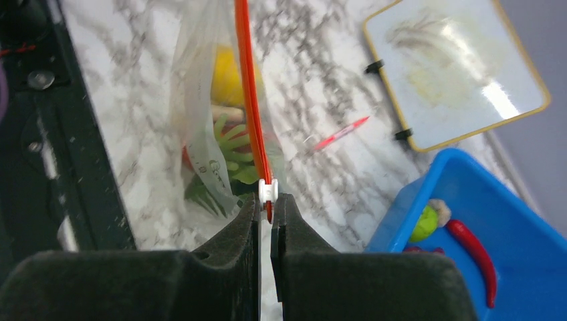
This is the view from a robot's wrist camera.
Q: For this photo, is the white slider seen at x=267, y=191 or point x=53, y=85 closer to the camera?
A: The nearer one is the white slider seen at x=267, y=191.
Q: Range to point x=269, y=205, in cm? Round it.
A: Approximately 13 cm.
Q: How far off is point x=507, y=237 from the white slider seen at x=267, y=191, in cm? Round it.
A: Around 52 cm.
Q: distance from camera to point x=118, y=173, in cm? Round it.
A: 40 cm from the camera.
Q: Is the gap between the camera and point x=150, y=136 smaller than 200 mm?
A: No.
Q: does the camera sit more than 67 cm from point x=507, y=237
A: No.
